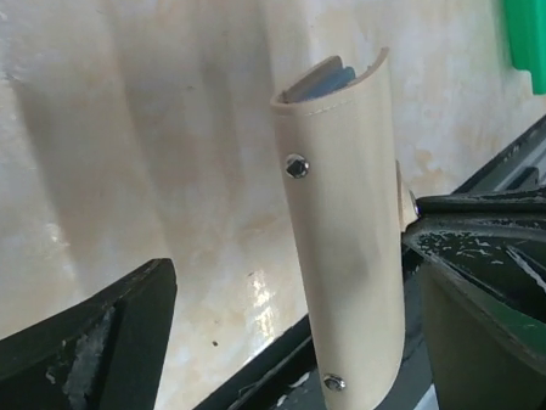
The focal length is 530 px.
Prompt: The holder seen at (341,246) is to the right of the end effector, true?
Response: yes

